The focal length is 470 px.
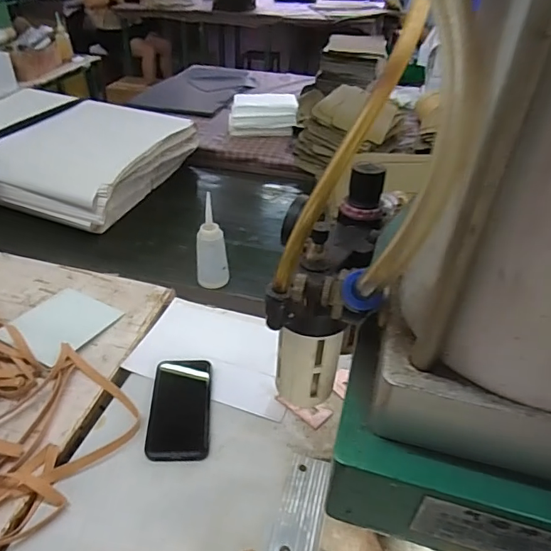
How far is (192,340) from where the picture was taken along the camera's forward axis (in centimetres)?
67.2

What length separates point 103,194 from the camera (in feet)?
2.819

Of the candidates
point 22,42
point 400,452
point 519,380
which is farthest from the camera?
point 22,42

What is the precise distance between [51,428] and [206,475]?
8.00 inches

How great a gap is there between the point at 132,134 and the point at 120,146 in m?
0.044

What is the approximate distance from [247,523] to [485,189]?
0.442m

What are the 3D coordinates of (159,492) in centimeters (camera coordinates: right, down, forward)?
(-12.7, 23.8, 48.8)

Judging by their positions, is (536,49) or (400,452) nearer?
(536,49)

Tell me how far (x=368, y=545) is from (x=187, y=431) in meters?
0.274

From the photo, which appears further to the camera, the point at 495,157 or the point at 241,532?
the point at 241,532

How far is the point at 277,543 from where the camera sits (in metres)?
0.388

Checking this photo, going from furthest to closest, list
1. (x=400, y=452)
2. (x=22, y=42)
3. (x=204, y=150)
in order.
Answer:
(x=22, y=42), (x=204, y=150), (x=400, y=452)

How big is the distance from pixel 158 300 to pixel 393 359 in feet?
1.970

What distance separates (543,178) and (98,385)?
0.583m

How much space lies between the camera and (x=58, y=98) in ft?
3.820

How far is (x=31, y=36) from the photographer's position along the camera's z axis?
1767mm

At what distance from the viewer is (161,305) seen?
2.387ft

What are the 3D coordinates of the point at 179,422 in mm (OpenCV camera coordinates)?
(-118, 179, 551)

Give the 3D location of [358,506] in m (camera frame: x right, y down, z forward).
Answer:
(0.035, 0.099, 0.197)

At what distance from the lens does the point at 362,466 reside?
0.180 m

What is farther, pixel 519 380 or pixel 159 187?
pixel 159 187

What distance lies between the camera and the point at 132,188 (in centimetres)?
97.5

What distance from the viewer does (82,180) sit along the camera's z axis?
997mm
